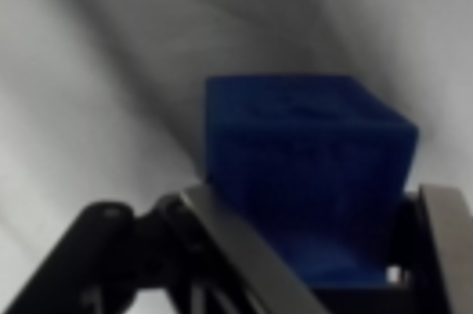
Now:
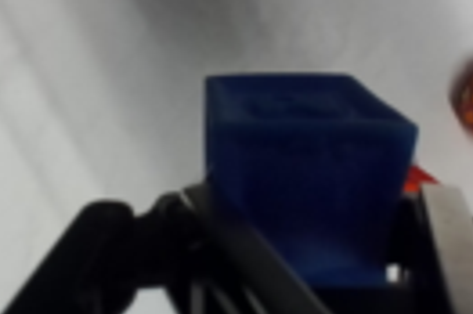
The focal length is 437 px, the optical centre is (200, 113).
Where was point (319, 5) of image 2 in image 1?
[398, 56]
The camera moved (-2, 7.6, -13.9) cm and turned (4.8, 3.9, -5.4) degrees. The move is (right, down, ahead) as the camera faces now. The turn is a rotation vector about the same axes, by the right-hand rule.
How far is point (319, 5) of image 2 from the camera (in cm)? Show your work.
Same point in image 1: (398, 56)
Lens distortion: small
Without the rotation = (398, 56) rotated by (-4.8, -3.9, 5.4) degrees = (365, 111)
Disparity in y = 111 - 5 = 106 px
Pixels from centre = 111 - 113 = -2 px
Depth = (focal length × move down - pixels from centre × move ahead) / disparity = (437 × 7.6 - (-2) × (-13.9)) / 106 = (3321.2 - 27.8) / 106 = 3293.4 / 106 = 31.1 cm
